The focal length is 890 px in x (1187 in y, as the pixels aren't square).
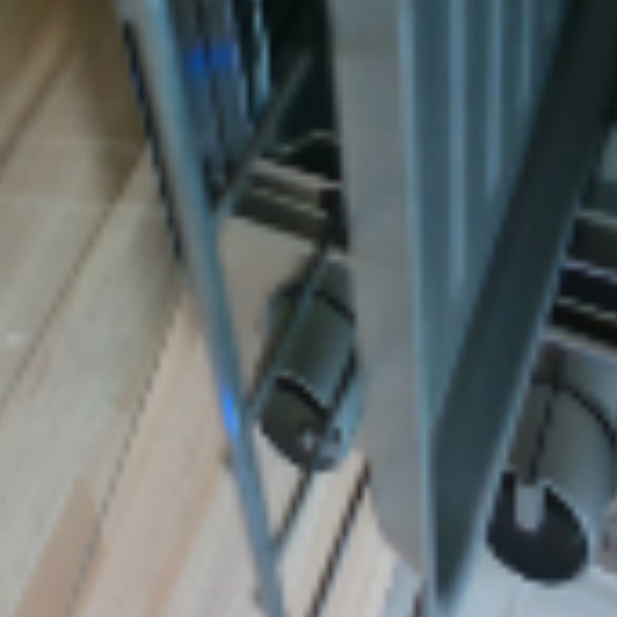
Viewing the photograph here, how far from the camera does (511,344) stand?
192mm

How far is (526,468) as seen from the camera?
8.78 inches

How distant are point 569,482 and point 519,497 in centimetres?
1.2

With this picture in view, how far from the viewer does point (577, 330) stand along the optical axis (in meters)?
0.221

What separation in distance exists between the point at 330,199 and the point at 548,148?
5.6 centimetres

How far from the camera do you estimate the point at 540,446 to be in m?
0.225

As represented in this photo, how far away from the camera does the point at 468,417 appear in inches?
7.22

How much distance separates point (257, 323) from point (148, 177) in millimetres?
48

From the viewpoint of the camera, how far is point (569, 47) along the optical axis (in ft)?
0.761

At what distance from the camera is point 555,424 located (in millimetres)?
228

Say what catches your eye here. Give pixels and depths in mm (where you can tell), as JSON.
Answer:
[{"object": "knob", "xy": [308, 381], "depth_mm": 244}, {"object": "handle bar", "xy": [199, 228]}]

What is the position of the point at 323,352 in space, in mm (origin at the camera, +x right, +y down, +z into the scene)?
(4, 9, 247)

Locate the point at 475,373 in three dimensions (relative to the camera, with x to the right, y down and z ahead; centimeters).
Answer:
(3.4, 1.0, 18.8)

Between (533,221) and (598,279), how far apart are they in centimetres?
2.2

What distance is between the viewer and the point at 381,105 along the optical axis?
9.8 centimetres
